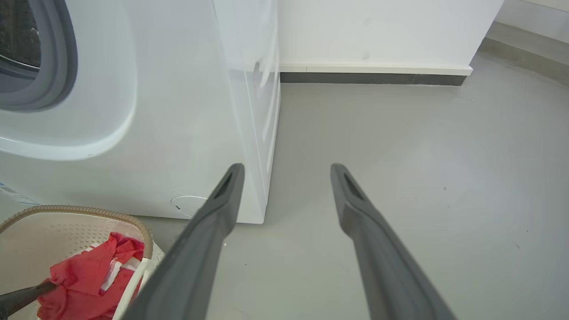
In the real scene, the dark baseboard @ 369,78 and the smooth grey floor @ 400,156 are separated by 35.7 centimetres, point to point.
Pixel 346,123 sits 69.6 centimetres from the camera.
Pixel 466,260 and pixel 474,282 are 4.1 centimetres apart.
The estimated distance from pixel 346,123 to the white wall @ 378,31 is 31.5 centimetres.
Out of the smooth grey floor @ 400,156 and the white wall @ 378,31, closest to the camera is the smooth grey floor.
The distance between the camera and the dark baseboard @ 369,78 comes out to 80.9 centimetres.
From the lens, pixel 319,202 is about 52.2 centimetres away.
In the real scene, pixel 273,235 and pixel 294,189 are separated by 12.5 centimetres, point to point.
